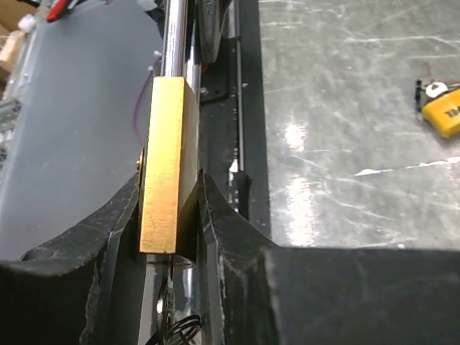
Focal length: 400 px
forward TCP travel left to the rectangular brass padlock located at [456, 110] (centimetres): 19
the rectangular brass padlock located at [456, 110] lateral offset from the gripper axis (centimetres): right: 28
